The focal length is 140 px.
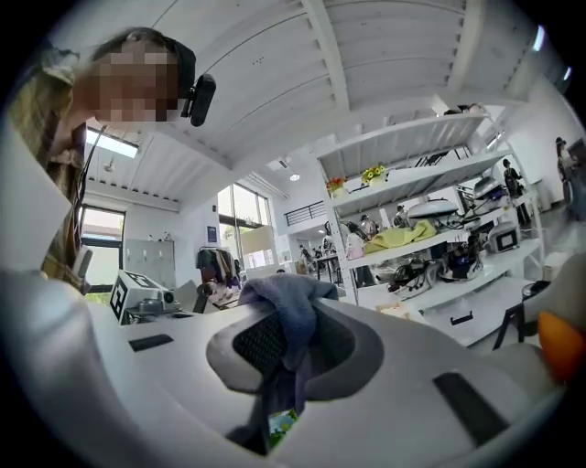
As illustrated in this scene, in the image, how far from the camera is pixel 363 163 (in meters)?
1.214

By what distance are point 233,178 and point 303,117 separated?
1.469m

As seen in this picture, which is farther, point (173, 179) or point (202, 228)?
point (202, 228)

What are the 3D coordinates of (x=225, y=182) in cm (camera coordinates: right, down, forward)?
(-127.7, -83.8, 220.8)

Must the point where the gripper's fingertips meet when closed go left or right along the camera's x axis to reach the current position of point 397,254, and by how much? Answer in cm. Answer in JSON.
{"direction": "right", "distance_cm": 60.7}

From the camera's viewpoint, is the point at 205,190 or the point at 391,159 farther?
the point at 205,190

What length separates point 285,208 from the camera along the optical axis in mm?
8066

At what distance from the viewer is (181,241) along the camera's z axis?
2368 mm

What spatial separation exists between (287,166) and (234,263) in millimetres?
4671

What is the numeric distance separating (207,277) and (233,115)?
3.047m

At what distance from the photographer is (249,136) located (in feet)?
5.677

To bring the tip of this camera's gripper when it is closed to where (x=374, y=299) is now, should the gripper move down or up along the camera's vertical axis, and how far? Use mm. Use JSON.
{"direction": "down", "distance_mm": 498}

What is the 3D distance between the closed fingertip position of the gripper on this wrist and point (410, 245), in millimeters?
908

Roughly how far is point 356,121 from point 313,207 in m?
5.970

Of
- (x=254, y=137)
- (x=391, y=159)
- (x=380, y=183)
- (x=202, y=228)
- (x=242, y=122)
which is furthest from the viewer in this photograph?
(x=202, y=228)

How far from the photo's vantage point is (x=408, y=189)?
39.05 inches

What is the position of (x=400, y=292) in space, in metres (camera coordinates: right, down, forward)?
(0.688, 0.420, 0.765)

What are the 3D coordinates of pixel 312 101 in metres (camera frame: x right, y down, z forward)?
(0.181, -1.639, 1.378)

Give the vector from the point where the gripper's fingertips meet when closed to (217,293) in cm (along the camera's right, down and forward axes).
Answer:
(-184.3, 141.6, 264.1)

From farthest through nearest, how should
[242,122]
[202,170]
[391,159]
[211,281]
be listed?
[211,281]
[202,170]
[242,122]
[391,159]

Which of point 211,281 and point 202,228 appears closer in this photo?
point 211,281

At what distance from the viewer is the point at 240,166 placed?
6.740ft

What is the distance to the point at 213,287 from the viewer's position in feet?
8.959

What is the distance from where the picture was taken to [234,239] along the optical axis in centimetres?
476.2

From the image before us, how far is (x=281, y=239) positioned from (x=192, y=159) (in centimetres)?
428.5

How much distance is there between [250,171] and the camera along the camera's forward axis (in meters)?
2.082

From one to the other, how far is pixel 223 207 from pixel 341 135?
534.3 centimetres
